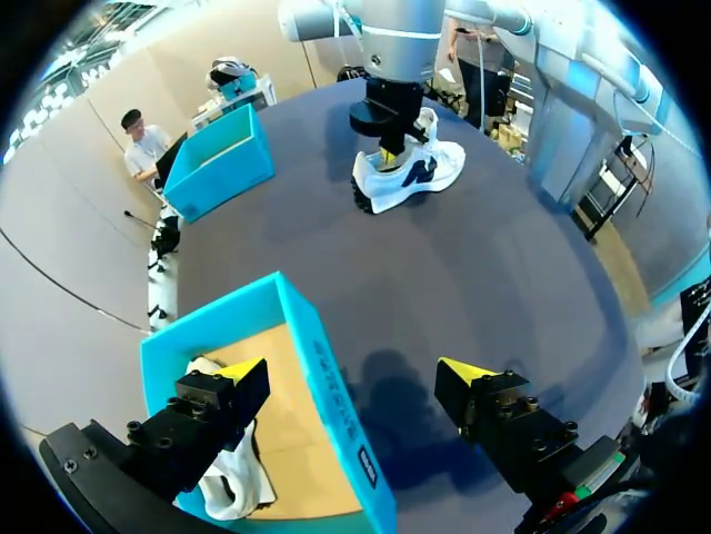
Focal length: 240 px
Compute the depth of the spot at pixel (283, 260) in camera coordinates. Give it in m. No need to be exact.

Depth: 0.45 meters.

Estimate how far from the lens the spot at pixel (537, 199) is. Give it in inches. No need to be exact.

The depth is 17 inches.

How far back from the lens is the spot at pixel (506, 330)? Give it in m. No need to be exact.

Somewhere near 0.32 meters.

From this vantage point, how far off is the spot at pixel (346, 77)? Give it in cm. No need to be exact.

Around 140 centimeters.

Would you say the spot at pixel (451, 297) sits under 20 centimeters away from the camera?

nope

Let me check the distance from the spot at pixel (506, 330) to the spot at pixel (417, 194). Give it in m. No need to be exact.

About 0.33 meters apart.

